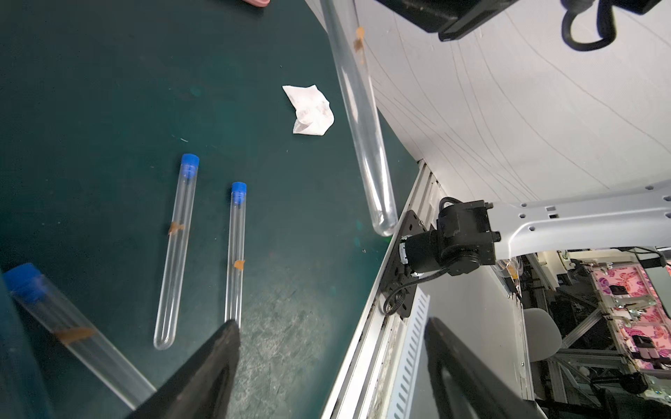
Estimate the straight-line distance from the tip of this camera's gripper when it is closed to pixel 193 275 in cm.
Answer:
16.9

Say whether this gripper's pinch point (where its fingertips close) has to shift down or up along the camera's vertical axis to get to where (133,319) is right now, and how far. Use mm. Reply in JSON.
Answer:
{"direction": "down", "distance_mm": 31}

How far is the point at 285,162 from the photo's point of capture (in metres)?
0.322

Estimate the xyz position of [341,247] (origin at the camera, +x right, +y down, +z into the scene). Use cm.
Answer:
(1.4, 5.9, 33.5)

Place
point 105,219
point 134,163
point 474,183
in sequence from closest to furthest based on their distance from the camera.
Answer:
1. point 105,219
2. point 134,163
3. point 474,183

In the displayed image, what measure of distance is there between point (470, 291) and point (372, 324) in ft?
1.149

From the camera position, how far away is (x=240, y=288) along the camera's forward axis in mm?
230

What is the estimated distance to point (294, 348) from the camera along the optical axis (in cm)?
24.4

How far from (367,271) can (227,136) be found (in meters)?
0.257

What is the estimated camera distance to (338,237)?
338 millimetres

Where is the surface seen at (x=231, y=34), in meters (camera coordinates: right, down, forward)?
(-0.145, -0.227, 0.339)

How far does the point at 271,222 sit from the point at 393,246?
233mm

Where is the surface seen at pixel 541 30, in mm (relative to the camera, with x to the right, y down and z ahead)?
(373, -287, 417)

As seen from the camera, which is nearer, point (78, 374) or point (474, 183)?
point (78, 374)

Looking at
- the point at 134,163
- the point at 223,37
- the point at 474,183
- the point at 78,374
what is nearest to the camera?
the point at 78,374

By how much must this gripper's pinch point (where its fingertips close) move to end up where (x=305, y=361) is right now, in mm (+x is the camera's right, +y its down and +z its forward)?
(-28, 107, 153)

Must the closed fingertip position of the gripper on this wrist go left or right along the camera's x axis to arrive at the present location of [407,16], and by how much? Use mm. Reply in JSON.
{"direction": "right", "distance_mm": 33}

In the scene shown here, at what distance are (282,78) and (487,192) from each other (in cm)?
55.7

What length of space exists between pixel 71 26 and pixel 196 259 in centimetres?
23.1

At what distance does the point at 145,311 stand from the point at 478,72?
633 millimetres

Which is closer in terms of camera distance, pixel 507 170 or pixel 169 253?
pixel 169 253

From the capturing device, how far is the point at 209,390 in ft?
0.243

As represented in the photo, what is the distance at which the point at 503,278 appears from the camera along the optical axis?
0.718 metres

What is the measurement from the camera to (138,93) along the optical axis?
0.760 ft

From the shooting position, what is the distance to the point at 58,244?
0.165m

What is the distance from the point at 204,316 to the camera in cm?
20.4

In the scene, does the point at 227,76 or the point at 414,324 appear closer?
the point at 227,76
